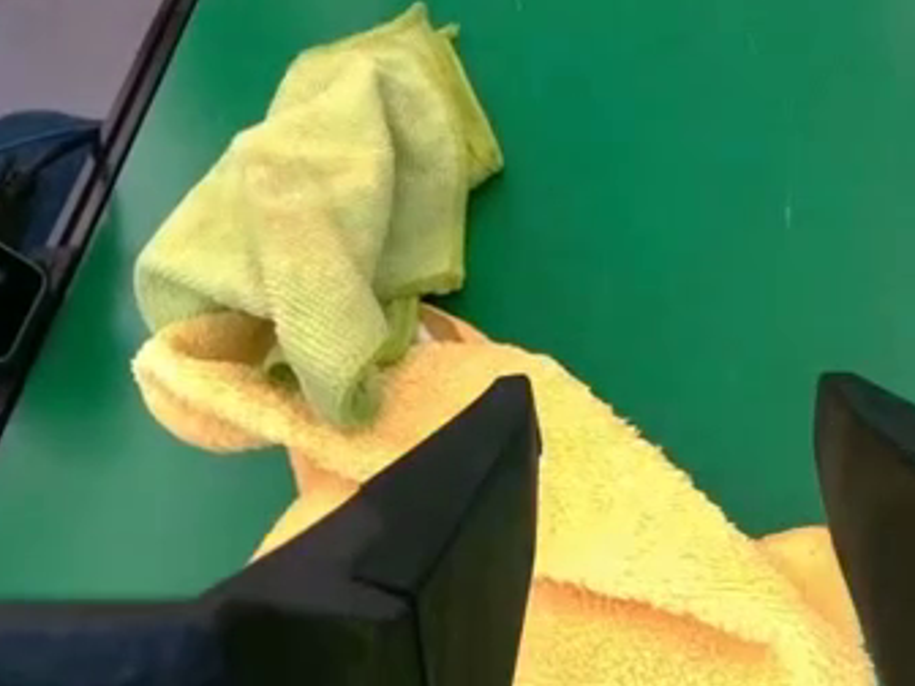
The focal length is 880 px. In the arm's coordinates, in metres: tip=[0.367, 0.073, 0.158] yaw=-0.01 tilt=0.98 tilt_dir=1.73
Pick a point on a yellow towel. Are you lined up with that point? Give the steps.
Yellow towel: at (690, 649)
Spot straight below the gripper: (768, 649)
Gap right in the image ≈ -0.019 m
Gap up in the image ≈ 0.002 m
Image right, in the arm's axes = (cos(yaw), sin(yaw)) = (cos(-0.01), sin(-0.01)) = (1.000, -0.010)
Image up, in the arm's axes = (-sin(yaw), cos(yaw)) = (0.010, 1.000)
Move = gap right × image right + gap up × image up = -0.019 × (1.000, -0.010) + 0.002 × (0.010, 1.000) = (-0.019, 0.002) m
New position = tip + move = (0.367, 0.073) + (-0.019, 0.002) = (0.348, 0.075) m
Length of the move = √((-0.019)² + 0.002²) = 0.019 m
Lined up (within 0.02 m)? 0.019 < 0.02, so yes
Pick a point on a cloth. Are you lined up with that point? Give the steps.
Cloth: at (309, 240)
Spot straight below the gripper: (768, 649)
Gap right in the image ≈ -0.111 m
Gap up in the image ≈ 0.103 m
Image right, in the arm's axes = (cos(yaw), sin(yaw)) = (cos(-0.01), sin(-0.01)) = (1.000, -0.010)
Image up, in the arm's axes = (-sin(yaw), cos(yaw)) = (0.010, 1.000)
Move = gap right × image right + gap up × image up = -0.111 × (1.000, -0.010) + 0.103 × (0.010, 1.000) = (-0.110, 0.104) m
New position = tip + move = (0.367, 0.073) + (-0.110, 0.104) = (0.257, 0.177) m
Length of the move = √((-0.110)² + 0.104²) = 0.151 m
Lined up (within 0.02 m)? 0.151 ≥ 0.02, so no
